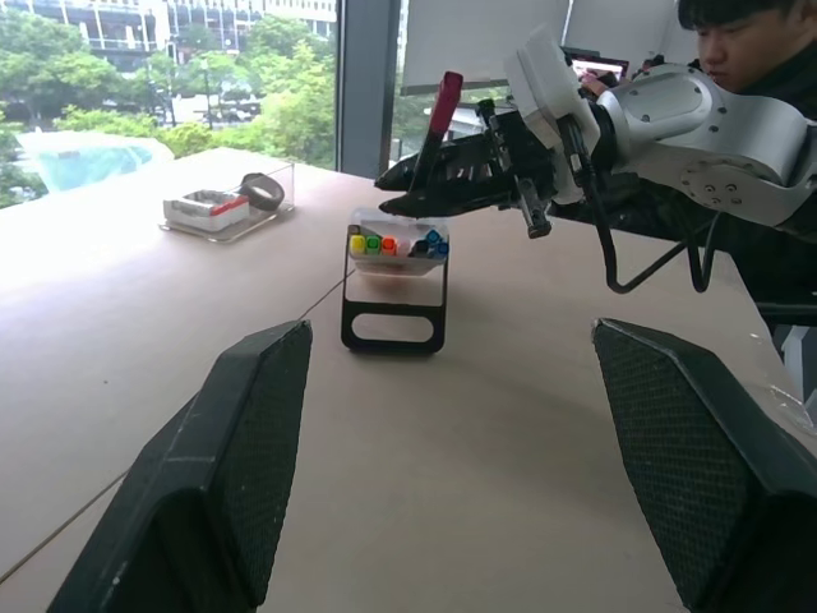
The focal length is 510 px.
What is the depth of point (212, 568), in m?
0.062
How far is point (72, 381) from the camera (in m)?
0.310
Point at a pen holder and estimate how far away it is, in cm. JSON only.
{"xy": [392, 252], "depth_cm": 33.9}
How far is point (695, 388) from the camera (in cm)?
7.0
